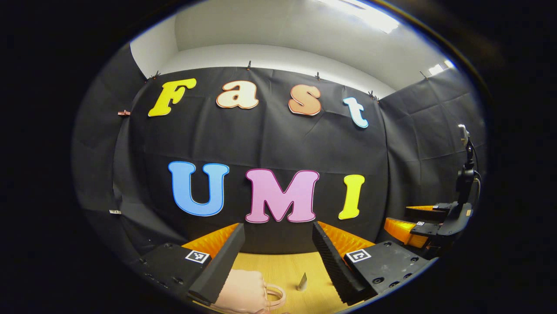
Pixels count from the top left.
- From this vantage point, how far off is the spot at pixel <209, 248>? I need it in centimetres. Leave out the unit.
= 7.2
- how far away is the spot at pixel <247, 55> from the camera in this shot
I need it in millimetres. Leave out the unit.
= 1255
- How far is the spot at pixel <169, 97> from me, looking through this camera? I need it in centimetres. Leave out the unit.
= 56.0
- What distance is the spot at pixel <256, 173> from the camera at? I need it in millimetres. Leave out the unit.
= 592
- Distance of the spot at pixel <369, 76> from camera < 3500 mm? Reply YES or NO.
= YES.
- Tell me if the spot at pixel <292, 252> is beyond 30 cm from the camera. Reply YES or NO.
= YES.
